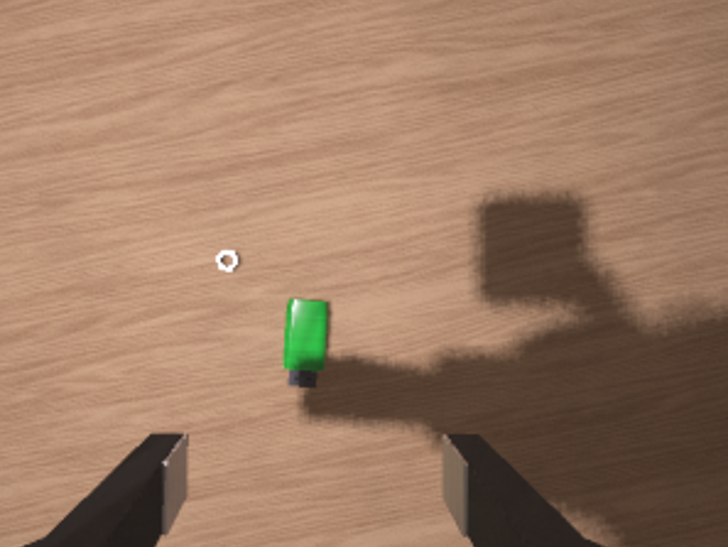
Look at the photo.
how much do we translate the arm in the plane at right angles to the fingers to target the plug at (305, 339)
left by 0.5 centimetres, up by 0.9 centimetres
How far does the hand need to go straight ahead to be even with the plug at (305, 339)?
11.5 centimetres
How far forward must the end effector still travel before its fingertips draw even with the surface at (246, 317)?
12.5 centimetres
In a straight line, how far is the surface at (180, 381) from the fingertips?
14.3 centimetres
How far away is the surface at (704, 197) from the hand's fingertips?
25.1 centimetres
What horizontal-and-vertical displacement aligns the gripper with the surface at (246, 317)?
left by 3.5 centimetres, up by 1.8 centimetres
